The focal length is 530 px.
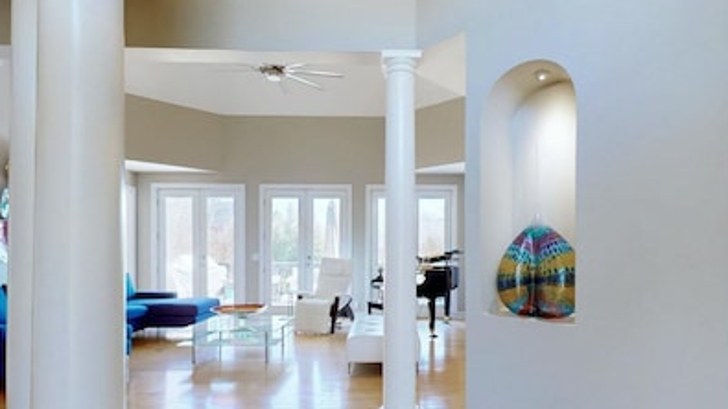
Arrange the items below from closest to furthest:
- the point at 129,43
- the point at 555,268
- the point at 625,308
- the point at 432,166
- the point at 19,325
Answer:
the point at 19,325, the point at 625,308, the point at 555,268, the point at 129,43, the point at 432,166

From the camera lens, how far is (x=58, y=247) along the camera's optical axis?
52.4 inches

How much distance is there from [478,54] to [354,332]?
3192 mm

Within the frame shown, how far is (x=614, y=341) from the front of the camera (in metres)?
2.55

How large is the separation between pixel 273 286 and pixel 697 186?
773cm

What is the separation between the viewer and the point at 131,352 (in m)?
6.38

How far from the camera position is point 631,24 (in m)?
2.66

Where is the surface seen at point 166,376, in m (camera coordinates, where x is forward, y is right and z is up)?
(5.29, -1.95, -1.72)

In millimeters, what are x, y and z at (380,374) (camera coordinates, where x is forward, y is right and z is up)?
(5288, 177, -1739)

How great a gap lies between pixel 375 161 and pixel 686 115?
701 centimetres

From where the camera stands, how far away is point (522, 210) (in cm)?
347

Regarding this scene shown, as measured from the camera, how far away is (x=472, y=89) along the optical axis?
11.3 ft

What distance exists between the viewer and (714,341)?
7.33 feet

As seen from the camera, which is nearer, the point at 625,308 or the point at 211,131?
the point at 625,308

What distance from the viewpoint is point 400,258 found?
12.3 ft

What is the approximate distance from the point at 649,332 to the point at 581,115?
1177 mm

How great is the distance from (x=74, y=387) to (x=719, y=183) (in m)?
2.53

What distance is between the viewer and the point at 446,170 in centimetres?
874

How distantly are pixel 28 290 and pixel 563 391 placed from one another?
2.55 metres

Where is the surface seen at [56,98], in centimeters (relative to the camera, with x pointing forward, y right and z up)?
(136, -74, 25)

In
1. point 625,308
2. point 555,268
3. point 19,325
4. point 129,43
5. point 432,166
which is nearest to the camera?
point 19,325

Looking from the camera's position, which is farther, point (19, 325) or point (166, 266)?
point (166, 266)

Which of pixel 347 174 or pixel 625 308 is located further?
pixel 347 174
